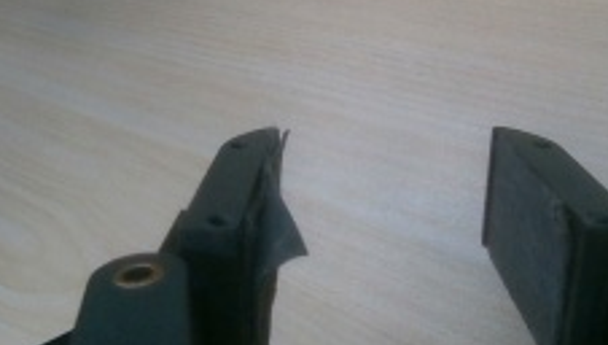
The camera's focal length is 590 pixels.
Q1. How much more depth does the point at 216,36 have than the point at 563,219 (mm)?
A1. 129 millimetres

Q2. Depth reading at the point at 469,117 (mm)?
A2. 152 millimetres

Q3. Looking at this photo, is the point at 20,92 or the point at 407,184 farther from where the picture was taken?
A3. the point at 20,92

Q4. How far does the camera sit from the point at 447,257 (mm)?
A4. 139 millimetres

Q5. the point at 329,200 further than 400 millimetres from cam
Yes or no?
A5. no

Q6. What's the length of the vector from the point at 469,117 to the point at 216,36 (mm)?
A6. 96 millimetres

